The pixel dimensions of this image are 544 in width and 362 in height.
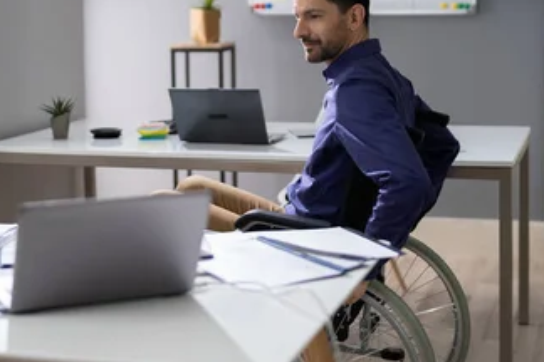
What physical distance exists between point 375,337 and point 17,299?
1743 millimetres

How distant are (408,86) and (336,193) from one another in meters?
0.45

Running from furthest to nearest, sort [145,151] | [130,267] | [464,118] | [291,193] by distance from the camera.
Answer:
[464,118] → [145,151] → [291,193] → [130,267]

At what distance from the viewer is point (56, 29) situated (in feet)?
17.8

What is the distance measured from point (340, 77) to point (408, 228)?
18.2 inches

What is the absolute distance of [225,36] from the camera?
6862 millimetres

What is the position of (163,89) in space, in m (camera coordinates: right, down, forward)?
(-0.55, -0.47, 6.97)

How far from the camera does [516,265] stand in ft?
19.6

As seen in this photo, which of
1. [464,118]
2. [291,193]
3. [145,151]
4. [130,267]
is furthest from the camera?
[464,118]

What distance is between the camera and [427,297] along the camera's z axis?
4.98 m

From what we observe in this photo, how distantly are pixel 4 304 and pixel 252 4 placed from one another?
179 inches

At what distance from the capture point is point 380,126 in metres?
3.41

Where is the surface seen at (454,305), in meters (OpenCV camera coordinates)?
(0.52, 0.36, 3.99)

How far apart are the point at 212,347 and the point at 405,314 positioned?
1332 mm

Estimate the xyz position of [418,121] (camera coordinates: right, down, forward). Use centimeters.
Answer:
(41, -17, 387)

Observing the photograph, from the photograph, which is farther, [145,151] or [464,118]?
[464,118]

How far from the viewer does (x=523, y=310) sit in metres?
4.97

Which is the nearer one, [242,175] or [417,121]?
[417,121]

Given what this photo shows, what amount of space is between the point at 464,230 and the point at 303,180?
3.08 metres

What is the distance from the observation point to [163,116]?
6946 mm

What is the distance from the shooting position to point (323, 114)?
3601mm

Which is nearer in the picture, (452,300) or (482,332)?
(452,300)

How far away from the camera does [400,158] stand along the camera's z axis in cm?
336
